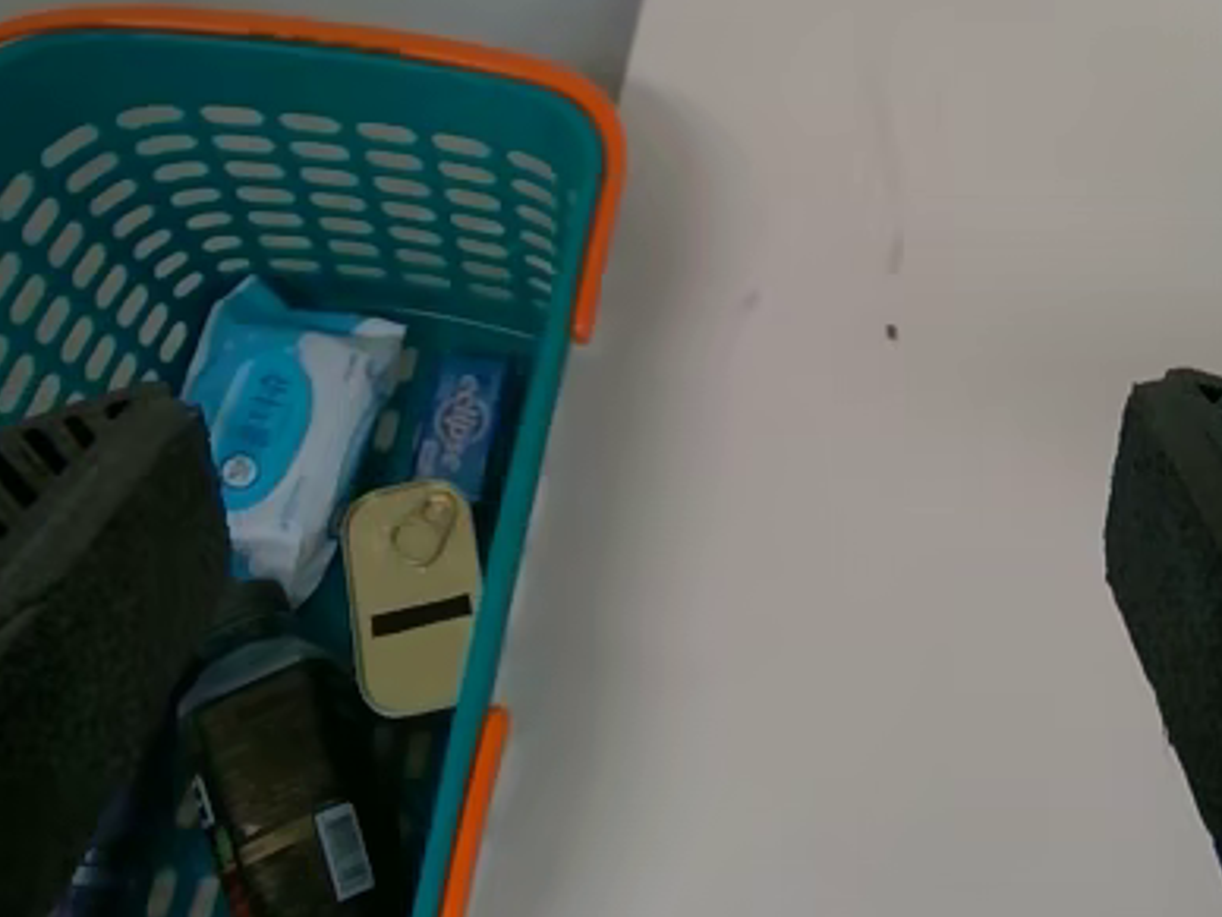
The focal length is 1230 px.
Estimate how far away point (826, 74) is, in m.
0.55
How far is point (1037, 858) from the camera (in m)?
0.41
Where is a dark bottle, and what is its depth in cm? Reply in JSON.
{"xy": [300, 814], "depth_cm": 46.6}
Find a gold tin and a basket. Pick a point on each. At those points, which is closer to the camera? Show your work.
Gold tin: at (414, 600), depth: about 52.6 cm
Basket: at (571, 250), depth: about 43.4 cm
Depths: 43.4 < 52.6
Closer to the camera: basket
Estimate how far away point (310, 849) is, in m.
0.46
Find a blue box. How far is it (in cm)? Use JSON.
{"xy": [461, 420], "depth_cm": 59.2}
